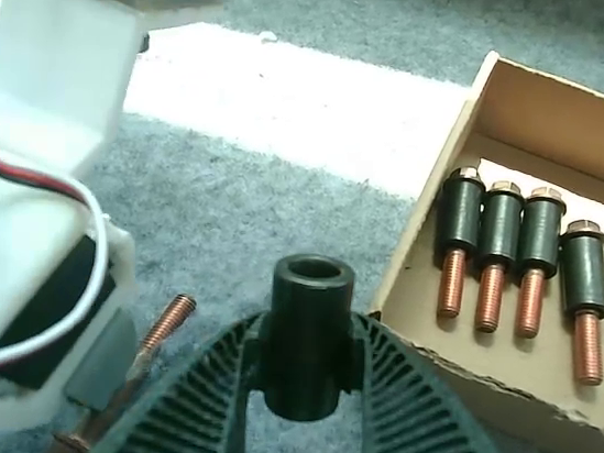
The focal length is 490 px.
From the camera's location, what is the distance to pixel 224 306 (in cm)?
21.6

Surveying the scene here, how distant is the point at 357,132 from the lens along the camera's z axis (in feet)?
0.898

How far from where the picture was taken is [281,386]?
0.113 metres

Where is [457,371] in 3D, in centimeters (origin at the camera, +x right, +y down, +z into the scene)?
(5.0, 4.7, 15.7)

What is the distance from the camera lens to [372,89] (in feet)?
0.962

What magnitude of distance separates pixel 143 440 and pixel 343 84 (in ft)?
0.825

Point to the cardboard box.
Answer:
(540, 110)

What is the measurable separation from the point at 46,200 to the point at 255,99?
0.600ft

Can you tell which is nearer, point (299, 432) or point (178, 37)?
point (299, 432)

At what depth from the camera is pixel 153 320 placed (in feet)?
0.695

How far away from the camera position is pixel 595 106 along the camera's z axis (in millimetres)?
230

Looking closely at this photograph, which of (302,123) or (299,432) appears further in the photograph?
(302,123)

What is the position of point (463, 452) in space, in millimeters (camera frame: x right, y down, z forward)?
(25, 36, 77)

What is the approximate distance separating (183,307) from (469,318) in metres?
0.123

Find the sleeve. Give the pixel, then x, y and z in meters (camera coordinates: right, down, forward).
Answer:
(311, 286), at (0.002, 0.013, 0.106)

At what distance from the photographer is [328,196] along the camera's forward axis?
0.249m

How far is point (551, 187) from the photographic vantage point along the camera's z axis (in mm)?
255

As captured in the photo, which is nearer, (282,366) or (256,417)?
(282,366)

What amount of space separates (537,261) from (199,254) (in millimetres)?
151
